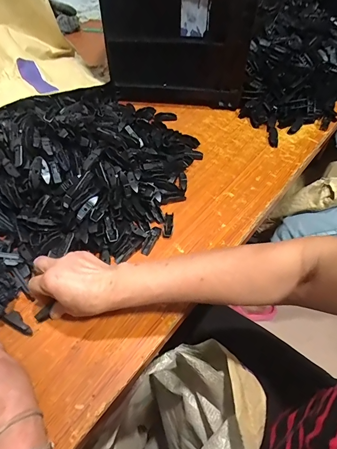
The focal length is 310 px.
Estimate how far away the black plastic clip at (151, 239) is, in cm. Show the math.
Endpoints: (158, 227), (142, 254)
Physical size ~ 5.3 cm
Size in pixels = sqrt((158 - 142)**2 + (254 - 227)**2) = 31 px
Distance from the camera = focal length * physical size / size in pixels = 310 * 5.3 / 31 = 53.0 cm
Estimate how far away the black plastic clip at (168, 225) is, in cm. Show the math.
Endpoints: (169, 214), (167, 238)
Physical size ~ 4.2 cm
Size in pixels = sqrt((169 - 167)**2 + (238 - 214)**2) = 24 px
Distance from the camera = focal length * physical size / size in pixels = 310 * 4.2 / 24 = 54.2 cm
